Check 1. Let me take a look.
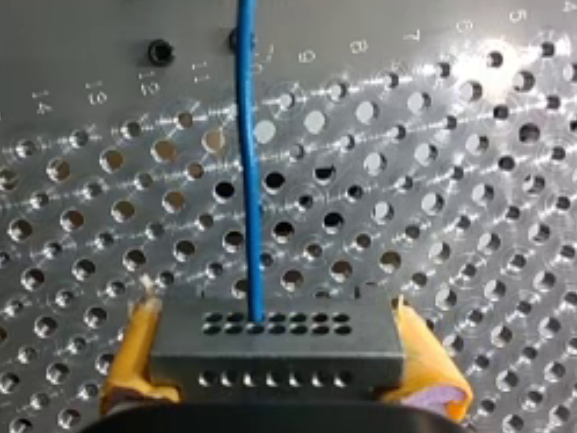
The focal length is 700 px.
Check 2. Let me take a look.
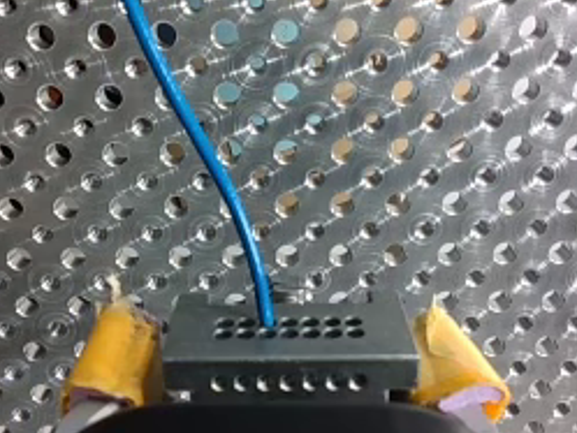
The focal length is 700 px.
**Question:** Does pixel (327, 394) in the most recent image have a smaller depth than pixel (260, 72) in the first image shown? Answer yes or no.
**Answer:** yes

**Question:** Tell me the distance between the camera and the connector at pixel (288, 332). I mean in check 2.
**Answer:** 107 millimetres

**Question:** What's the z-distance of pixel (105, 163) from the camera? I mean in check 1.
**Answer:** 267 millimetres

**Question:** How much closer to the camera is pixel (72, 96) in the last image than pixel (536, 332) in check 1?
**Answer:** 55 millimetres

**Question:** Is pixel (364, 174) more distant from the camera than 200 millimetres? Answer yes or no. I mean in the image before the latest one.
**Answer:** yes

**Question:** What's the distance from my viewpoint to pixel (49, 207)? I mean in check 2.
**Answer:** 250 millimetres

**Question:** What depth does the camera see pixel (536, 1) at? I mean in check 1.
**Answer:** 266 millimetres

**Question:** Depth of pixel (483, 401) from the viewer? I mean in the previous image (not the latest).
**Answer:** 296 millimetres

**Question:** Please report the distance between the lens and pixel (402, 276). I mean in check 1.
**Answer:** 282 millimetres

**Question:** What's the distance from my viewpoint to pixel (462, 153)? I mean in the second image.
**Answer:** 248 millimetres

